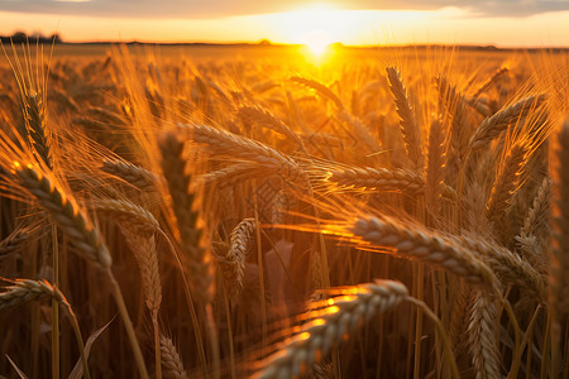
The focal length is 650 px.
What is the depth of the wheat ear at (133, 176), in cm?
55.9
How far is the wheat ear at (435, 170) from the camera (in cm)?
51.7
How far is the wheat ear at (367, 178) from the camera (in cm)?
55.8
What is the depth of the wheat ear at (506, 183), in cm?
54.8
